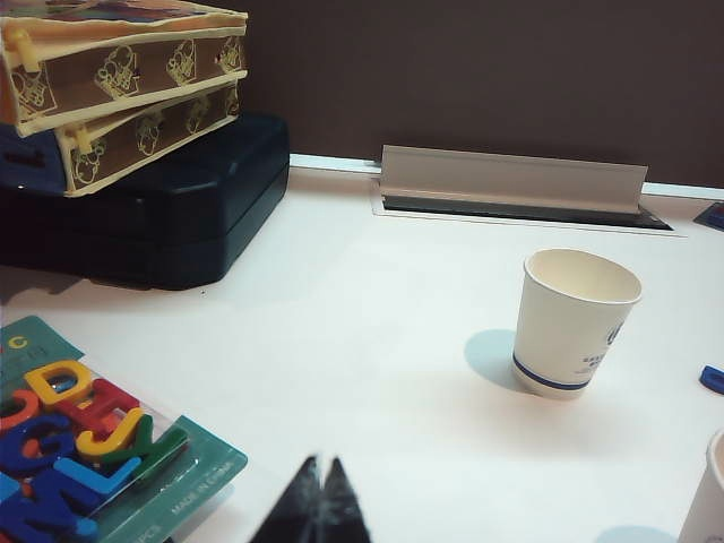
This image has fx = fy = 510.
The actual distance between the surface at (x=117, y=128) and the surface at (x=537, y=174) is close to fifty-two centimetres.
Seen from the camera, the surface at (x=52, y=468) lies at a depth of twenty-two centimetres.
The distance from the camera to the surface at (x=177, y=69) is forty-two centimetres.
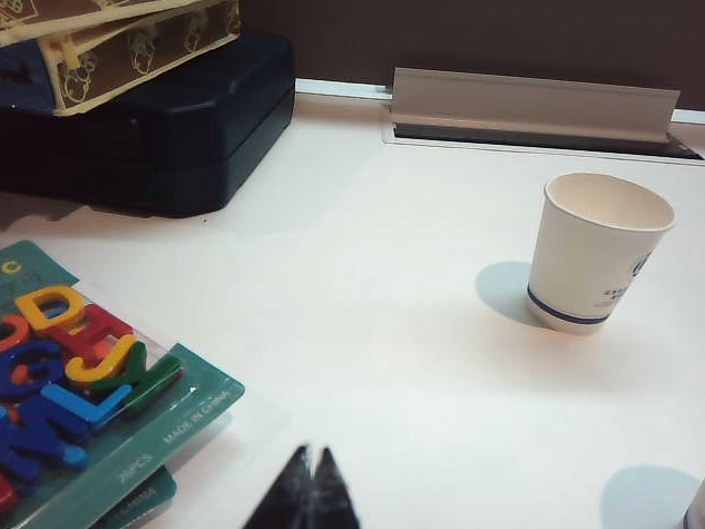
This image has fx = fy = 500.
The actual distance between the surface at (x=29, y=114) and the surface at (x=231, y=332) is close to twenty-two centimetres.
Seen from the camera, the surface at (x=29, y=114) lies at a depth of thirty-seven centimetres.
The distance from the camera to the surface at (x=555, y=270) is thirty-one centimetres.
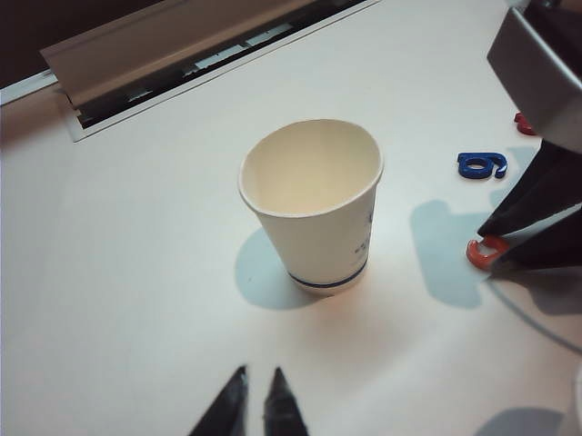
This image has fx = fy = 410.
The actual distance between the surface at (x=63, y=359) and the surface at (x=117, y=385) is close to five centimetres.
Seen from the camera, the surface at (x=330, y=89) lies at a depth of forty centimetres.
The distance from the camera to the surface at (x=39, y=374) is twenty-five centimetres.
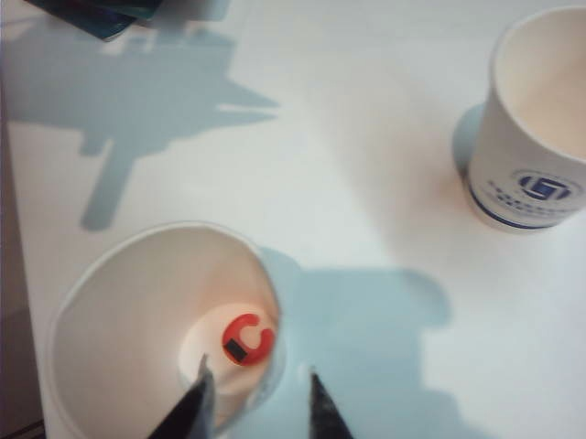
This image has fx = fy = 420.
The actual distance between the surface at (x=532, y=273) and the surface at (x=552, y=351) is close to four centimetres.
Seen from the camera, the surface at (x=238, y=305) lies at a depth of twenty-one centimetres.
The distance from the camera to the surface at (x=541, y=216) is nineteen centimetres.
